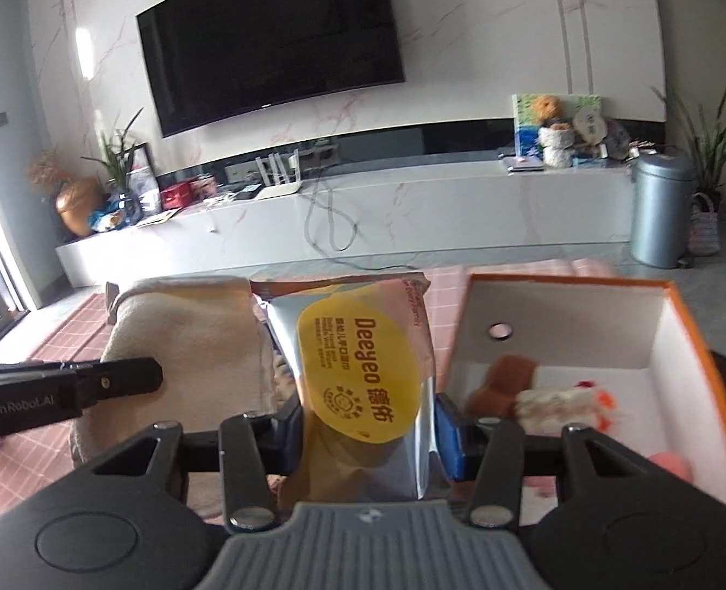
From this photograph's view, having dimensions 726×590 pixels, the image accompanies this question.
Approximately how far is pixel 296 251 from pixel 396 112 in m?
0.751

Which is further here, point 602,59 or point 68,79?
point 68,79

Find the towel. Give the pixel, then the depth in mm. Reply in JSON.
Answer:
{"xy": [190, 339], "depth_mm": 224}

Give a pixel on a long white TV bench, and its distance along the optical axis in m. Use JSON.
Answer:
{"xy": [380, 209], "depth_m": 1.615}

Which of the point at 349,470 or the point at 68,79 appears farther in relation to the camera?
the point at 68,79

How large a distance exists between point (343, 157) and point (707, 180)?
5.484 ft

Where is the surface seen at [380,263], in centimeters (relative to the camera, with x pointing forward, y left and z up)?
(167.5, -7.0, 13.1)

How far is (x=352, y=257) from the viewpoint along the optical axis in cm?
174.7

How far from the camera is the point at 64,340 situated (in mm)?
695

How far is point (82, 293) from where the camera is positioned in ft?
6.868

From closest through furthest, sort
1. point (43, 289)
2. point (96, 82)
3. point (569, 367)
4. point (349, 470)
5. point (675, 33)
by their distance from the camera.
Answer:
point (349, 470), point (569, 367), point (675, 33), point (96, 82), point (43, 289)

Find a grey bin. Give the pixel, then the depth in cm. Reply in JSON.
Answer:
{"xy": [660, 209], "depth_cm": 116.1}

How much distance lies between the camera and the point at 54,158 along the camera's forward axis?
1891mm

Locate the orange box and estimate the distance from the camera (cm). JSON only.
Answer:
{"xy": [702, 352], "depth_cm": 23.5}

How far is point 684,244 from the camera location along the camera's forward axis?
3.931ft

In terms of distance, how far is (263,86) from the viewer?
1.581 meters

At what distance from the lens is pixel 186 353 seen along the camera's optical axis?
0.223m

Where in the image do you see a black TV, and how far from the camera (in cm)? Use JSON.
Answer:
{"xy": [271, 35], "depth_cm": 144.6}

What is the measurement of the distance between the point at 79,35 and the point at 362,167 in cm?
193.0

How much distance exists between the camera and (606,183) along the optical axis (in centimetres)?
136.2

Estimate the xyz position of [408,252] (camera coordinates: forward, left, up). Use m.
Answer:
(1.690, -0.188, 0.178)

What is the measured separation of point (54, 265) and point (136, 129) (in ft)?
3.693
